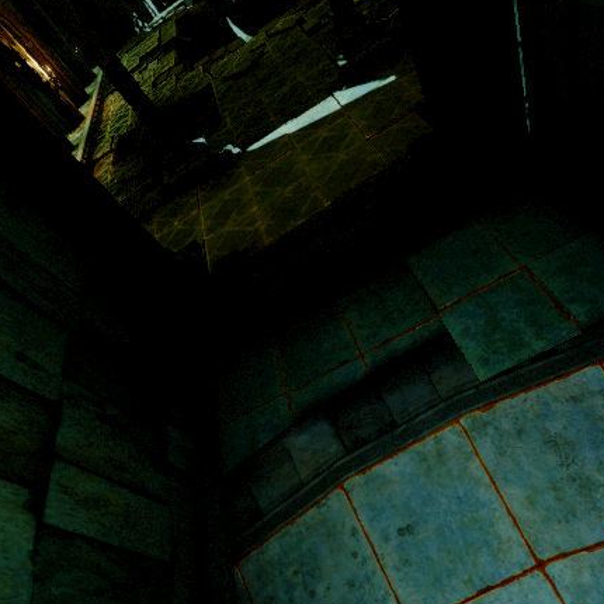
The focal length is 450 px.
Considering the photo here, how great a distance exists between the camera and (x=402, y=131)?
7501 millimetres

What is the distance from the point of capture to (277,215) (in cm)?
769

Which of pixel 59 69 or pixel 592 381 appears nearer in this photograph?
pixel 592 381

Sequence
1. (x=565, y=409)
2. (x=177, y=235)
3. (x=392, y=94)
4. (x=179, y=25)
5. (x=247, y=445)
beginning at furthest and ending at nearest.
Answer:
1. (x=179, y=25)
2. (x=177, y=235)
3. (x=392, y=94)
4. (x=247, y=445)
5. (x=565, y=409)

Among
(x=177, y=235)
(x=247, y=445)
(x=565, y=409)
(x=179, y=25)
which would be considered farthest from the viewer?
(x=179, y=25)

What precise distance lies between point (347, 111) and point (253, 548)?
764 centimetres

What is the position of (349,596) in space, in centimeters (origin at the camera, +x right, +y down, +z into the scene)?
(32, 201, 289)

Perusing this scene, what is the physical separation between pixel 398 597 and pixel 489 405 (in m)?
1.48

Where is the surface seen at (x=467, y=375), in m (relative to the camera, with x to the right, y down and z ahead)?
(1.31, 0.59, 3.50)

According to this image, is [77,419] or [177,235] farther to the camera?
[177,235]

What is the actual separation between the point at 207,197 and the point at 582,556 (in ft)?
27.9

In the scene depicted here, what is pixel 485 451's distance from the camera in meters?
3.07

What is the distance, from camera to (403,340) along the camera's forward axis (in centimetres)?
404

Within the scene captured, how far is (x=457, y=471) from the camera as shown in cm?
308

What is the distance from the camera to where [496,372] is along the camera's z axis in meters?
3.39

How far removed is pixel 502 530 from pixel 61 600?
102 inches

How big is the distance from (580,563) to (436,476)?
0.97 m

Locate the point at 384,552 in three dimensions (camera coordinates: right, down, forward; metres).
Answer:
(0.57, 1.74, 2.96)

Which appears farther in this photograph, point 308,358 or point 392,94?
point 392,94

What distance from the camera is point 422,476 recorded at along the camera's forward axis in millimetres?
3167

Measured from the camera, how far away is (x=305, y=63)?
13304 mm

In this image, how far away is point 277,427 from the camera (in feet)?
13.3

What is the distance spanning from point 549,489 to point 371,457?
1.25 meters
